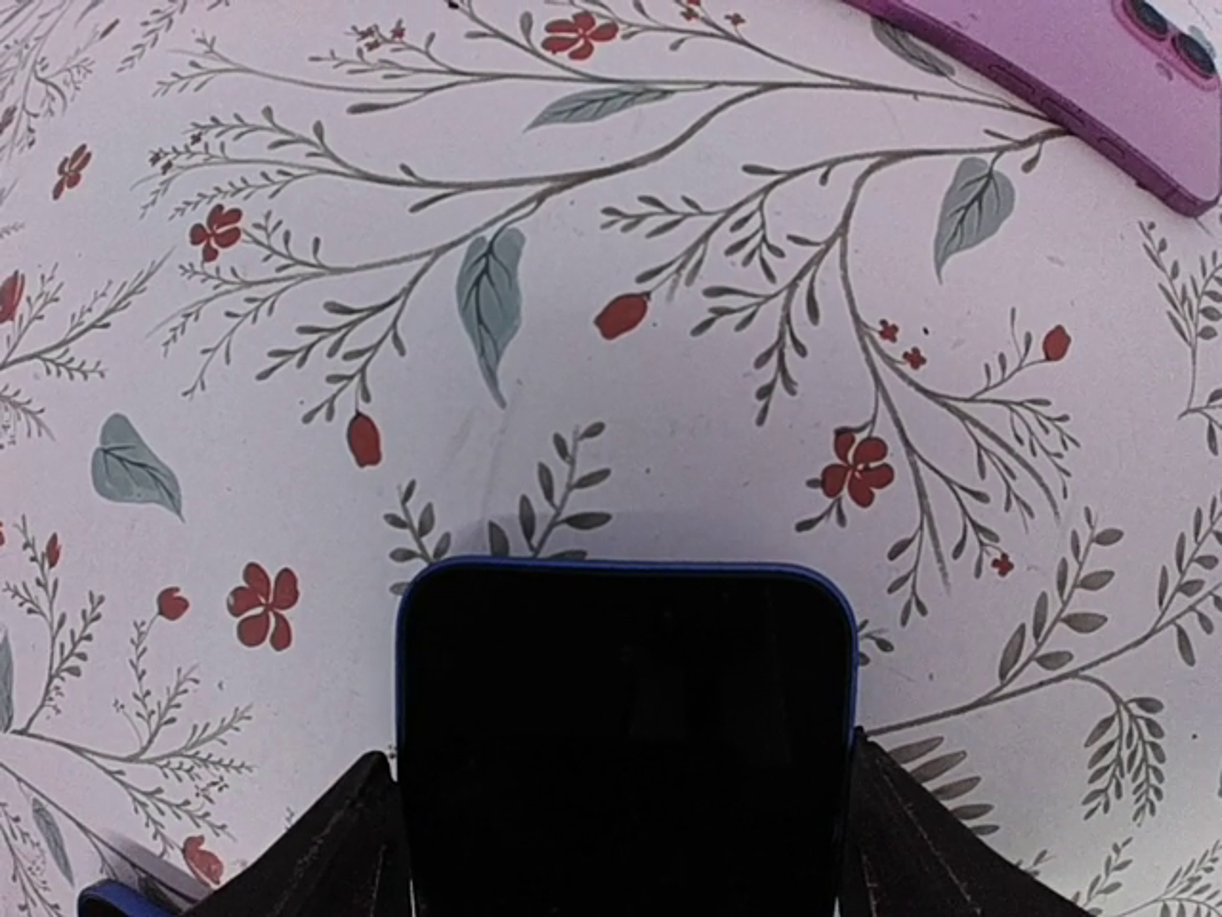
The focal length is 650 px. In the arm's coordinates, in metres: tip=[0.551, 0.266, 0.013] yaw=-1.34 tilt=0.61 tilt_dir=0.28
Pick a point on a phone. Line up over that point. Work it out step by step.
Phone: pixel (625, 734)
Spot straight below the gripper: (621, 787)
Gap right in the image ≈ 0.001 m
Gap up in the image ≈ 0.010 m
Image right, in the arm's axes = (cos(yaw), sin(yaw)) = (cos(-1.34), sin(-1.34)) = (0.229, -0.973)
Image up, in the arm's axes = (-sin(yaw), cos(yaw)) = (0.973, 0.229)
Move = gap right × image right + gap up × image up = 0.001 × (0.229, -0.973) + 0.010 × (0.973, 0.229) = (0.010, 0.001) m
Target = tip + move = (0.551, 0.266) + (0.010, 0.001) = (0.561, 0.267) m
Distance to move = √(0.010² + 0.001²) = 0.010 m
Already lined up (within 0.02 m)? 0.010 < 0.02, so yes
